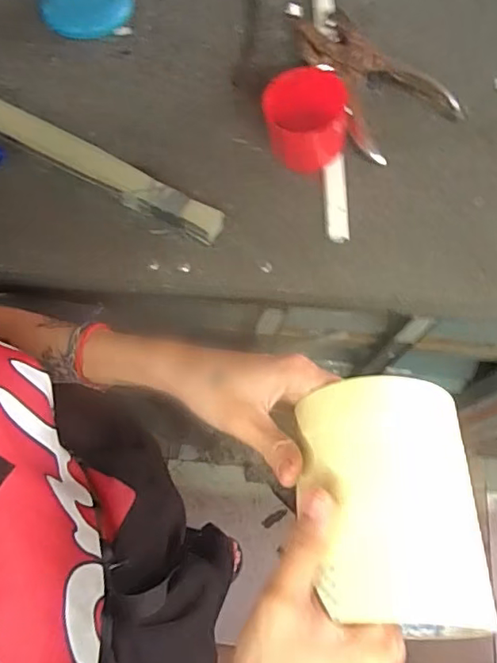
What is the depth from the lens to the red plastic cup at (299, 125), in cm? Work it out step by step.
Opposite edges: (305, 65), (305, 173)
Actual size across the line of sight ~ 9.0 cm
Apparent size = 173 - 65 = 108 px
Focal length ~ 550 px
Distance = focal length * actual size / apparent size = 550 * 9.0 / 108 = 45.8 cm
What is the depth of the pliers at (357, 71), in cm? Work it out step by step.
Opposite edges: (287, 4), (386, 164)
Actual size across the line of sight ~ 17.2 cm
Apparent size = sqrt((386 - 287)**2 + (164 - 4)**2) = 188 px
Distance = focal length * actual size / apparent size = 550 * 17.2 / 188 = 50.3 cm
